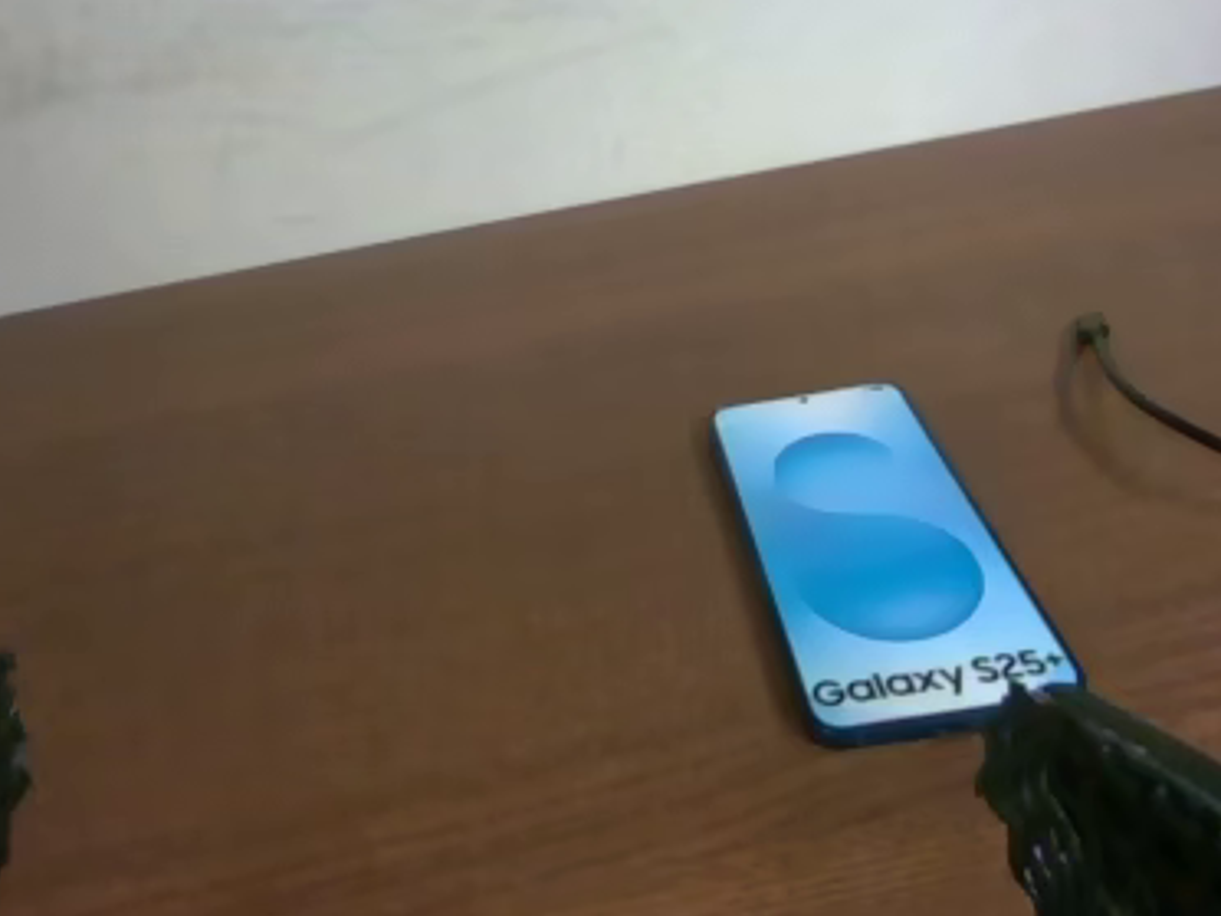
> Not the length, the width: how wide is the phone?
around 7.5cm
